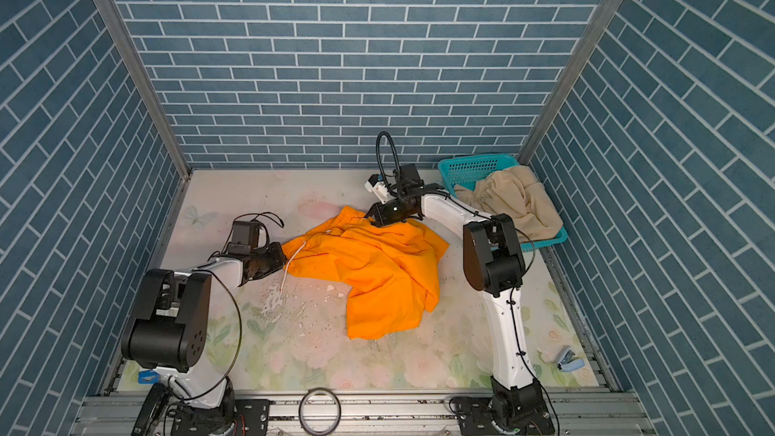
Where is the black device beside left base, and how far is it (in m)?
(143, 427), 0.713 m
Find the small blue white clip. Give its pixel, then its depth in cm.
(569, 362), 80.9 cm
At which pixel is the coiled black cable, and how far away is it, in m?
(306, 427), 0.733 m
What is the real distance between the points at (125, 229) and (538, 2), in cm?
120.8
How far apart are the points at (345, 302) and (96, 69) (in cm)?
84.0
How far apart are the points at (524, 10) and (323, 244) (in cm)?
78.6
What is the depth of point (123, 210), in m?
0.926
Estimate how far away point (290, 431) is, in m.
0.742
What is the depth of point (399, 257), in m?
0.890
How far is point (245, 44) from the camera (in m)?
0.936
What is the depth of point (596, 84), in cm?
91.2
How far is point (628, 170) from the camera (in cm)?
79.8
